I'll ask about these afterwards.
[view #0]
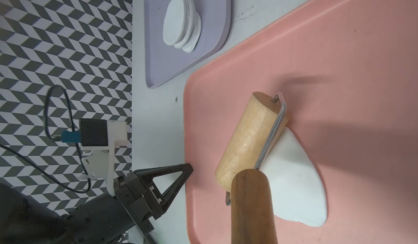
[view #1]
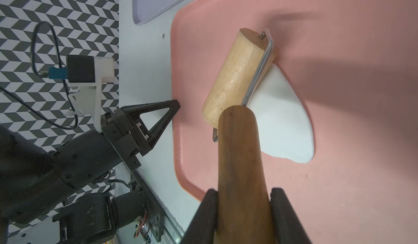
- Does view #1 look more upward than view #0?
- no
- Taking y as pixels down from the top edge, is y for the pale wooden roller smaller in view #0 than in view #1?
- no
